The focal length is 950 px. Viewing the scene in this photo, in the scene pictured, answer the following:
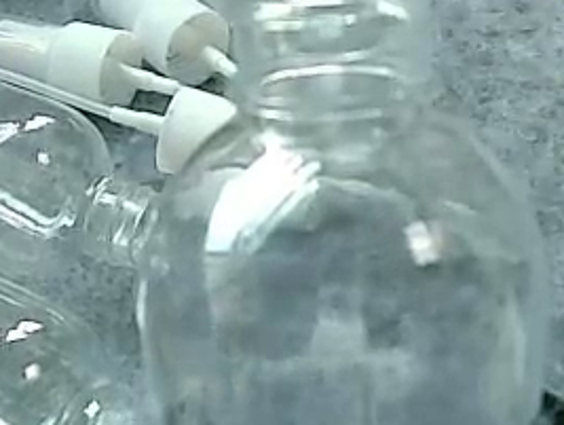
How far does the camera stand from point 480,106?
0.269 m

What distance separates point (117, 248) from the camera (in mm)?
218

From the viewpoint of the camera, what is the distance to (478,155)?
256 millimetres

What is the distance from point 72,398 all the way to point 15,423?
1.3cm

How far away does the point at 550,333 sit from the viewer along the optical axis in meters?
0.220

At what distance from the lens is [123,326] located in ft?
0.736

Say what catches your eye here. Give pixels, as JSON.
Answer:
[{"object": "open-necked bottle", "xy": [336, 318]}]

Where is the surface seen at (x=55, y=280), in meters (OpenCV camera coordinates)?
(-0.055, 0.017, 0.232)

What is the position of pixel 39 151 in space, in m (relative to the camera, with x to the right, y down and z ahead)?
(-0.058, -0.015, 0.230)

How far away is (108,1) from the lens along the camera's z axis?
0.281 m

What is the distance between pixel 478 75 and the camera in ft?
0.909

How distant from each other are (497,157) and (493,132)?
10mm

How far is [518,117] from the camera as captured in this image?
0.873ft
